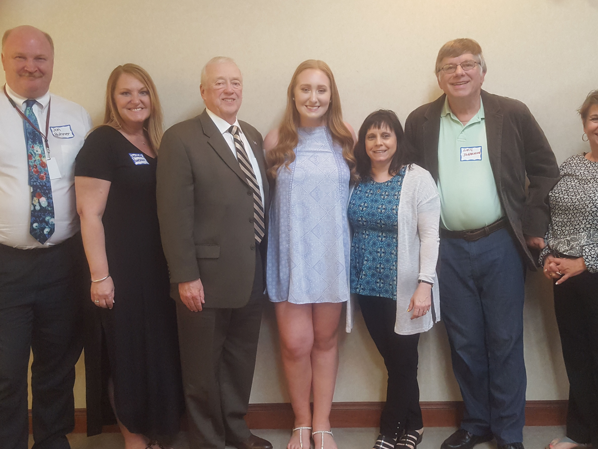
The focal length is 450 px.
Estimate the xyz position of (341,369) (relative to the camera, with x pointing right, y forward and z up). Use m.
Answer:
(0.25, 2.58, -0.84)

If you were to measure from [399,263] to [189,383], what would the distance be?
1.13m

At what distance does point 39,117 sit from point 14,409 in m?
1.32

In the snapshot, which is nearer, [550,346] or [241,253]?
[241,253]

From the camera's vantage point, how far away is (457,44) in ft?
6.81

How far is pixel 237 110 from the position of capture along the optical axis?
2.10 meters

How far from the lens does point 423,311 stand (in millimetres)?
1959

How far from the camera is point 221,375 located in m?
2.28

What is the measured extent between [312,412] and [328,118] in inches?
62.0

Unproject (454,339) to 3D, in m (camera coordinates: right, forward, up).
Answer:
(0.80, 2.25, -0.59)

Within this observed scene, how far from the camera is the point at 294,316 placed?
223 cm

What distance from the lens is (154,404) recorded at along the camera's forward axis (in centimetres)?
224

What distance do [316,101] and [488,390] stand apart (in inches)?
67.3

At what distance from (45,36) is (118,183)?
0.78 m

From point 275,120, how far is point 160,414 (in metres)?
1.62

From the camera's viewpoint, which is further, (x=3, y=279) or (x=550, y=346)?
(x=550, y=346)

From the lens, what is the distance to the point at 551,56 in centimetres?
234

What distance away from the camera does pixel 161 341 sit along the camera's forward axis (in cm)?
222

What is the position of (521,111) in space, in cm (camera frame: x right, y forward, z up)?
(110, 214, 56)

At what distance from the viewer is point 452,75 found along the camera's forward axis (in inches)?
81.3
